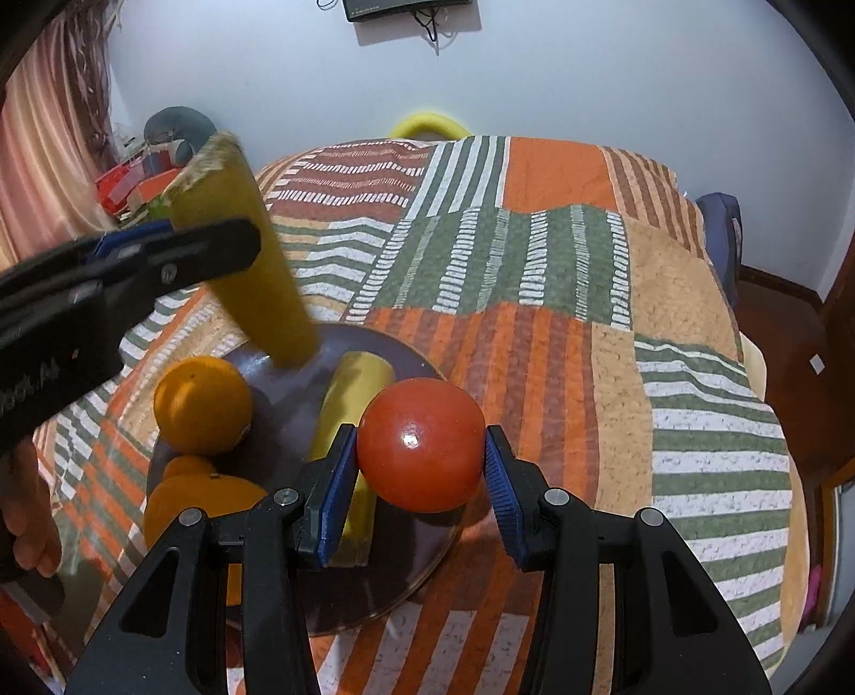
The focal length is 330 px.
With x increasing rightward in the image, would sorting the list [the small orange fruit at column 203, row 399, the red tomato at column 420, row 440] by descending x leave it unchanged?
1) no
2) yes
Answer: 1)
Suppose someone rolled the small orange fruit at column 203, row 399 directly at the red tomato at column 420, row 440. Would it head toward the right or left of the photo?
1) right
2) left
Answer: 1)
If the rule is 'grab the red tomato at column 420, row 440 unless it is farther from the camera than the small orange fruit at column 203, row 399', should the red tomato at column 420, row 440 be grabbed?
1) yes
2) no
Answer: 1)
